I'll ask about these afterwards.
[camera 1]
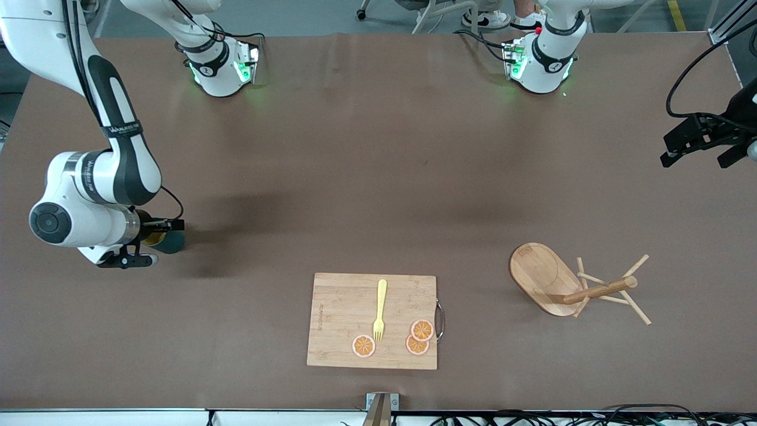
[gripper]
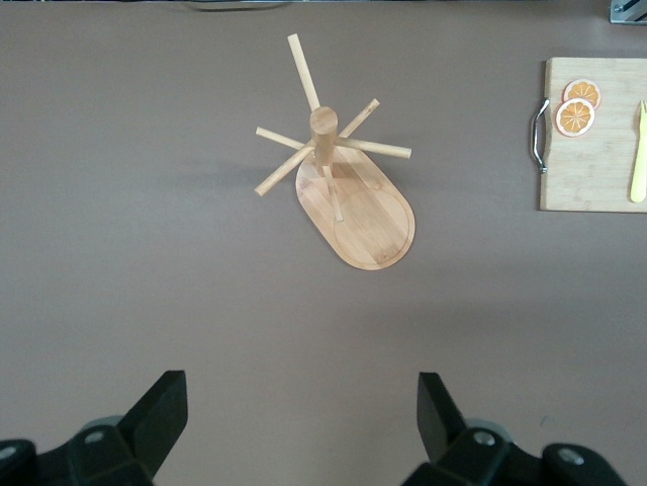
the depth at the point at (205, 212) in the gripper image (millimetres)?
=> approx. 626 mm
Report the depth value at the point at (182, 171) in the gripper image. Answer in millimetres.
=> approx. 623 mm
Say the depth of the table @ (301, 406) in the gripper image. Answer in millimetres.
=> approx. 643 mm
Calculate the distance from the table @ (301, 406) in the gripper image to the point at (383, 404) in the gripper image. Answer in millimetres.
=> approx. 135 mm
